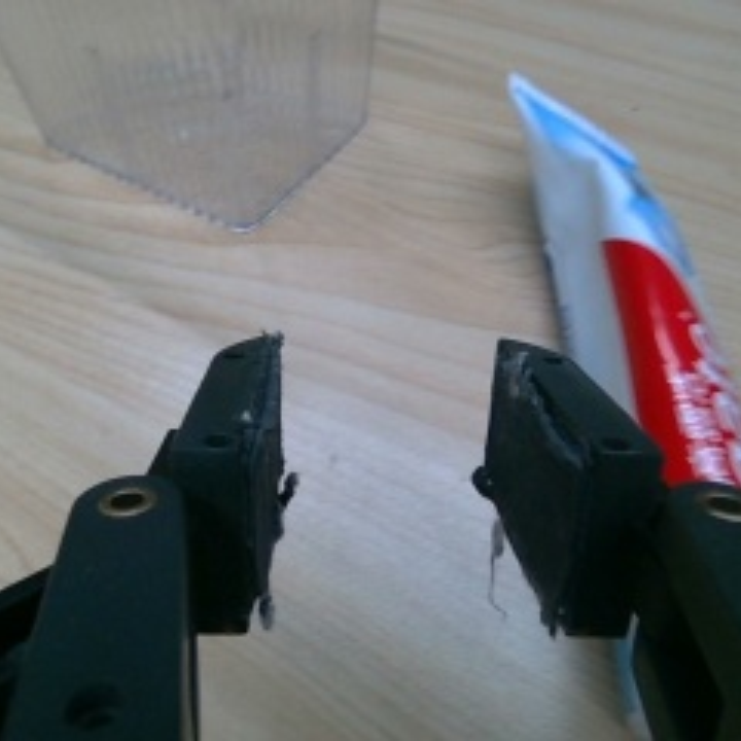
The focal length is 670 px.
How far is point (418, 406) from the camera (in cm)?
18.1
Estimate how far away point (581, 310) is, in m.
0.172
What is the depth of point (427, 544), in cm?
15.8
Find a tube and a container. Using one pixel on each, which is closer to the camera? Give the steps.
Tube: pixel (634, 291), depth ≈ 15.3 cm
Container: pixel (189, 94), depth ≈ 18.3 cm
Depths: 15.3 < 18.3
Answer: tube
